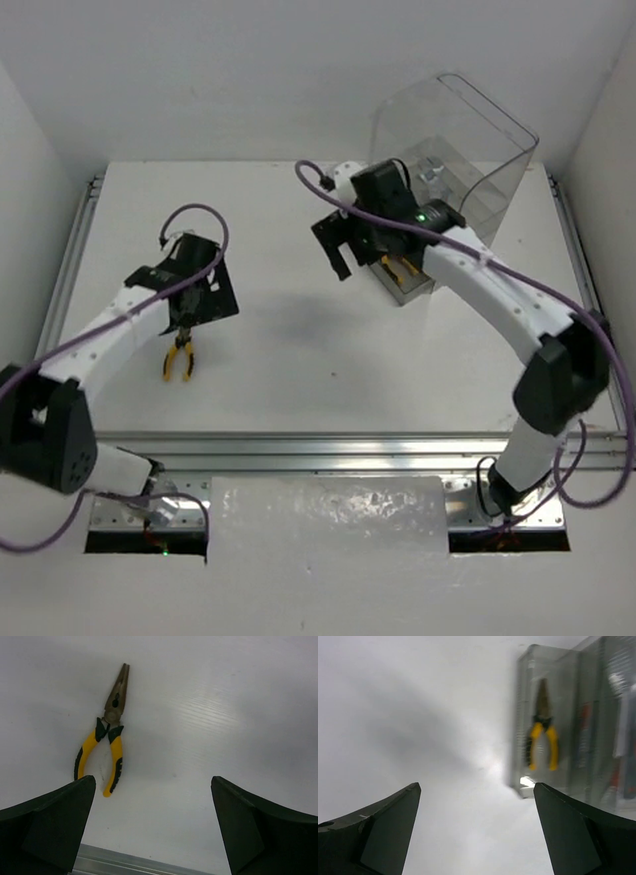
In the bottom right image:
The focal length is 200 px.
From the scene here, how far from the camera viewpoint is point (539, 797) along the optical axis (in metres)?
0.137

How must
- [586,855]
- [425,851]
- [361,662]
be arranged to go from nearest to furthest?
[586,855] → [361,662] → [425,851]

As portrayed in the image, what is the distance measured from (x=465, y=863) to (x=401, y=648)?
399 millimetres

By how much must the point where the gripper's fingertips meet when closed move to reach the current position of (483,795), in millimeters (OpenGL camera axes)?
(9, -48, -214)

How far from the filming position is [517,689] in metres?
0.352

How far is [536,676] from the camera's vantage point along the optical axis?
1.161 feet

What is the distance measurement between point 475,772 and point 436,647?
22.4 cm

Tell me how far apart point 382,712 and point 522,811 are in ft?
1.014

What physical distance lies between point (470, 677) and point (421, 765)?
17.7cm

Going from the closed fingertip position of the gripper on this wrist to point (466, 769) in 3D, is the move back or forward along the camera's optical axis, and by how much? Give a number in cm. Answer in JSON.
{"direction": "forward", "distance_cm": 20.5}

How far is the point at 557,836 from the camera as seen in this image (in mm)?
109

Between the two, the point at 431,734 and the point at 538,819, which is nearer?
the point at 431,734

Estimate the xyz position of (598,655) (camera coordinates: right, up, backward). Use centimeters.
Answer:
(16.0, 13.7, -26.1)

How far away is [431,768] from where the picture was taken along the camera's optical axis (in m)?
0.345

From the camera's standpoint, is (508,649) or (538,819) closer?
(508,649)

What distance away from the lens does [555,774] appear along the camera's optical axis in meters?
0.374

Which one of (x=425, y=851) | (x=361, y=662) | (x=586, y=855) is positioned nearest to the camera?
(x=586, y=855)

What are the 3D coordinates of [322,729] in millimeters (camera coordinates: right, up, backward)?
(-258, 44, -317)

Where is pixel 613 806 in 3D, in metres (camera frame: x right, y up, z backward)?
(0.172, -0.064, -0.249)

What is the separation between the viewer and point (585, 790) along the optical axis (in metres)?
0.292

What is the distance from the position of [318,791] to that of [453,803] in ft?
0.751

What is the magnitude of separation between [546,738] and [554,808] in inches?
10.74

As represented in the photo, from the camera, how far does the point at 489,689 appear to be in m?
0.345

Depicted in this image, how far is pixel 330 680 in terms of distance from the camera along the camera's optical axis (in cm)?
31.1

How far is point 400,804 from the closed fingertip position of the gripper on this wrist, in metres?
0.057

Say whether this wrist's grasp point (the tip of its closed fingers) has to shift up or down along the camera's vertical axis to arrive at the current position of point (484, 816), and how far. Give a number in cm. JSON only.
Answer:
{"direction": "down", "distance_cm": 8.9}

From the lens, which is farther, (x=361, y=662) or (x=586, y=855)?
(x=361, y=662)
